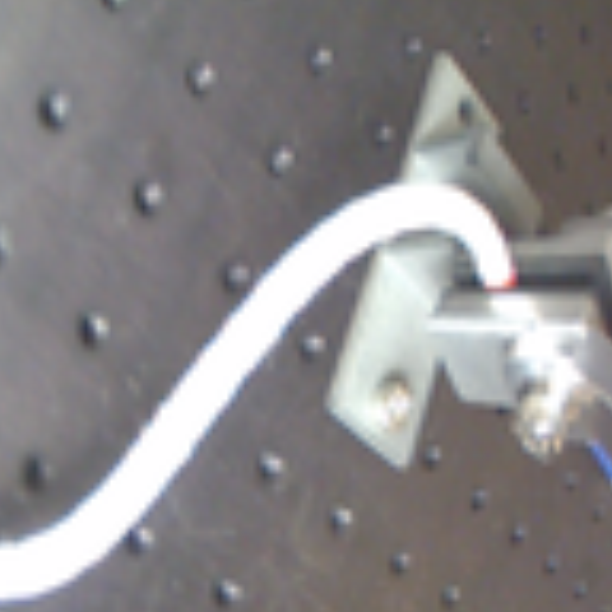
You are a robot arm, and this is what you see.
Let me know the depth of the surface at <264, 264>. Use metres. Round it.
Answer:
0.16
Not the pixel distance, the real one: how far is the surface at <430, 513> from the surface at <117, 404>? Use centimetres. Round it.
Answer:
10
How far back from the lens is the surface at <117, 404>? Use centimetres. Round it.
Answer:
14
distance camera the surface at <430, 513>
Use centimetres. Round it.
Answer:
19
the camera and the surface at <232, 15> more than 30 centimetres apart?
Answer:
No.
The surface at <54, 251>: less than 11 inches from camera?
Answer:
Yes.
